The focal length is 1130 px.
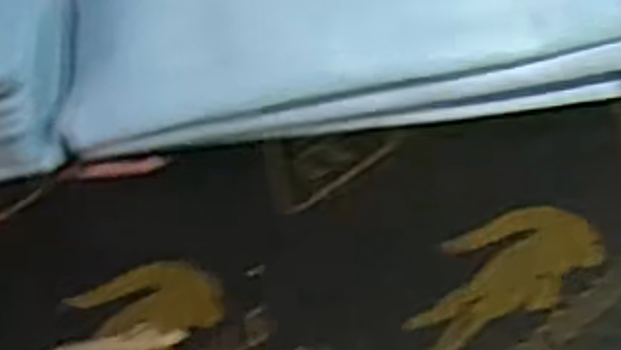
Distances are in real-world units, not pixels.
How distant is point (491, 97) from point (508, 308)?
12.1 centimetres

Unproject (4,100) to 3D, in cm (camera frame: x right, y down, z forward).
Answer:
(-14.3, -3.5, 53.4)

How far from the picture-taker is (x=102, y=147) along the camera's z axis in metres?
0.603

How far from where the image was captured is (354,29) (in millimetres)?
620

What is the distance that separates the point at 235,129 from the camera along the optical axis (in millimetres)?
614

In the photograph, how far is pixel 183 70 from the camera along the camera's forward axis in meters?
0.604

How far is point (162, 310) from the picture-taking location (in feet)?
1.879

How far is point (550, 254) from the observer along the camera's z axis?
0.588 m

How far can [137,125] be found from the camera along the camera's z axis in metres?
0.601

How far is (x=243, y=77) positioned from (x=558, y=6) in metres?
0.175

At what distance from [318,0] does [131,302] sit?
19.1 centimetres

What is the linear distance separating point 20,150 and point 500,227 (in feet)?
0.832

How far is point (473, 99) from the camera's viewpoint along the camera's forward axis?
619mm

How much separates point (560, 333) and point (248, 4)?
0.239 metres

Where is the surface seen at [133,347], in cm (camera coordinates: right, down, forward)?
(-8.7, 8.5, 56.5)

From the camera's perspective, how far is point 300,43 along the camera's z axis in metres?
0.616

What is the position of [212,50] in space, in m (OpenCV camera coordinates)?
(-0.053, -0.067, 0.608)
